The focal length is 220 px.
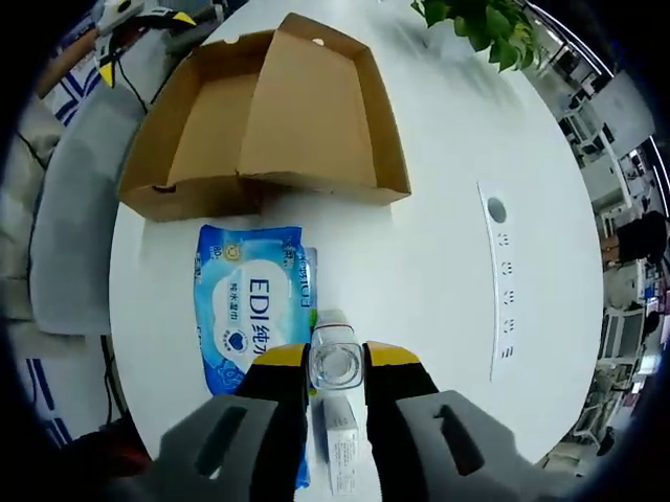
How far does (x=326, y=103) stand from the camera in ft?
0.742

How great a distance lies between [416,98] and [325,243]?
0.298m

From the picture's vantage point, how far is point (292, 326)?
180mm

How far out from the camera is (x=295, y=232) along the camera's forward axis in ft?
0.645

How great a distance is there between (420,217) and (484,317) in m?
0.159

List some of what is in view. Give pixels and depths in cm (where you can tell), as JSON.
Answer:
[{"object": "table", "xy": [441, 187], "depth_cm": 26.1}, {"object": "small white carton", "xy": [342, 451]}, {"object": "clear bottle", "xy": [335, 364]}, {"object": "power socket strip", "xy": [504, 282], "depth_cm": 24.1}, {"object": "open box", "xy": [204, 136], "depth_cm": 25.2}, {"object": "grey chair", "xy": [64, 242]}]

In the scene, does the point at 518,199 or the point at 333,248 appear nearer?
the point at 333,248

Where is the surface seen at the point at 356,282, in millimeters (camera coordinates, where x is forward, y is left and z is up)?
(229, -22, -38)

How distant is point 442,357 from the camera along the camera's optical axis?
0.713 feet

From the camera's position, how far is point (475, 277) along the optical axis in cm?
24.0

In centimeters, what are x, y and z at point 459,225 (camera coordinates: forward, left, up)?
(25.2, -15.9, 2.8)

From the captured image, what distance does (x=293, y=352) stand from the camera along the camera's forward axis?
98 mm

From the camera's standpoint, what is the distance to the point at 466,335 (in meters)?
0.224

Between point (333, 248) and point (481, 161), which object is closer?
point (333, 248)

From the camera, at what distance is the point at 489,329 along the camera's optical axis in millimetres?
227

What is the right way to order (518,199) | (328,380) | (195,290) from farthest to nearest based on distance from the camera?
1. (518,199)
2. (195,290)
3. (328,380)

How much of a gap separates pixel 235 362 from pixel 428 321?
8.18 inches

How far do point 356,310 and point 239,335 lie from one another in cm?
12.0
